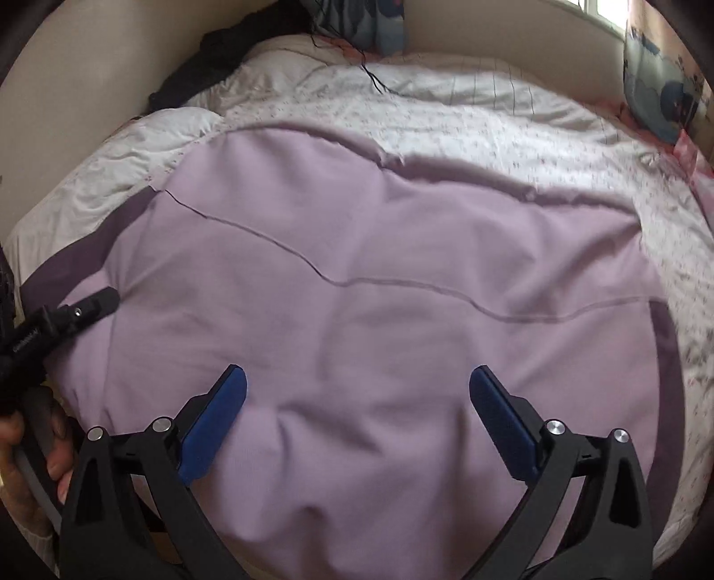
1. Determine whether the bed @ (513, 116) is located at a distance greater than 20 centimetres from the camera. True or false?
true
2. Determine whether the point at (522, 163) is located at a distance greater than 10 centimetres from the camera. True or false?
true
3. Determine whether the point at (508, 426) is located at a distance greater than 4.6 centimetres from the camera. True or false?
true
